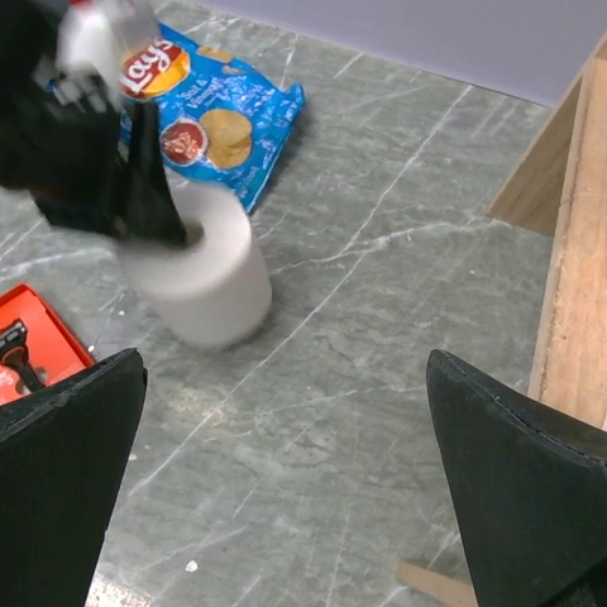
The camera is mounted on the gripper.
Question: Would the bare white roll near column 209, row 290 survive a crop that discards the left half of the image?
Answer: no

Question: Imagine arms parked at each side of the frame. Which arm, left or right, would need to stretch less to reach the bare white roll?
Answer: left

